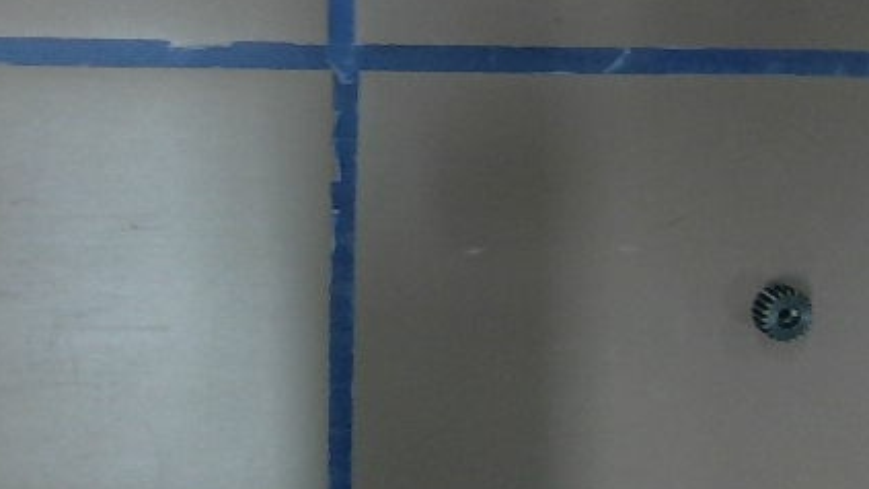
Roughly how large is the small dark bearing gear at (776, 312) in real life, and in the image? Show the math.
Real size ≈ 2.3 cm
Edges: (752, 312), (810, 312)
Apparent size = 810 - 752 = 58 px
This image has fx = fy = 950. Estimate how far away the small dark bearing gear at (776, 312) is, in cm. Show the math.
Depth = focal length * real size / apparent size = 950 * 2.3 / 58 = 37.7 cm
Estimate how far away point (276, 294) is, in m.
0.38
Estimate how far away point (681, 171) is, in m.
0.38
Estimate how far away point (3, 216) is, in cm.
36.1
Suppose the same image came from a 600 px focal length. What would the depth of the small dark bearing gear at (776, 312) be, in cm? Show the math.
Depth = focal length * real size / apparent size = 600 * 2.3 / 58 = 23.8 cm
